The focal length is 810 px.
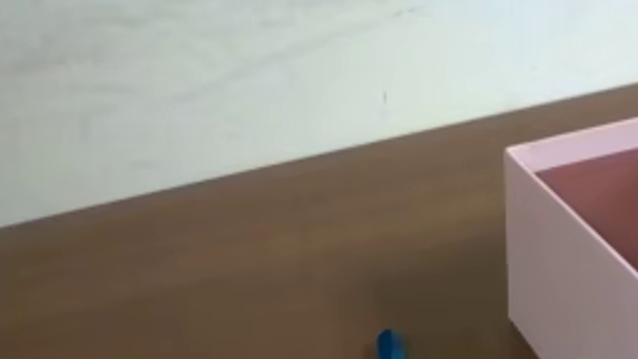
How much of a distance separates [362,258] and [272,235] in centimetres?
7.2

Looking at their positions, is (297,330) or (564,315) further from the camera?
(297,330)

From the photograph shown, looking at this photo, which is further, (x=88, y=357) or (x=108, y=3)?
(x=108, y=3)

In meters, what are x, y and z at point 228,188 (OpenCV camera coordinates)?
(-0.069, 0.008, 0.610)

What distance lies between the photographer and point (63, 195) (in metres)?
0.61

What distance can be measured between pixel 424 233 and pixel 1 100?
1.041ft

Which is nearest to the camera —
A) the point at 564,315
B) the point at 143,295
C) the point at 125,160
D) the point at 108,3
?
the point at 564,315

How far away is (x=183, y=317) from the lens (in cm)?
45.5

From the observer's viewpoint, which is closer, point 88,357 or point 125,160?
point 88,357

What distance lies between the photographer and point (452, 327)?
41.1 centimetres

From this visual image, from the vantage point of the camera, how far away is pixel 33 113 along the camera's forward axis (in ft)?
1.93

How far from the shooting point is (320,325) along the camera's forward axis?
1.411ft

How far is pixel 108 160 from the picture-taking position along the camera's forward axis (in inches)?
24.03

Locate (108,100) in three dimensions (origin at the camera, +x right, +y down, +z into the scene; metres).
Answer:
(-0.155, -0.057, 0.594)

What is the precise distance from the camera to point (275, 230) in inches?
21.05

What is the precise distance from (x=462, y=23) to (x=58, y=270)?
13.44 inches

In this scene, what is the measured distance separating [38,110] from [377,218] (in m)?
0.26

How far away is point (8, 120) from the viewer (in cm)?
58.6

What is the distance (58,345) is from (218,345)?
3.87 inches

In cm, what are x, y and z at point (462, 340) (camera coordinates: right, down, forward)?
(7.0, 8.0, 39.9)

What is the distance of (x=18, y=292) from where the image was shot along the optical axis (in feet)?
1.68

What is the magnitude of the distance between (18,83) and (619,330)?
1.474 ft

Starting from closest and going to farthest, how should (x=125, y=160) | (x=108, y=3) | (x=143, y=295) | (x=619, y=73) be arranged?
(x=143, y=295) < (x=108, y=3) < (x=125, y=160) < (x=619, y=73)
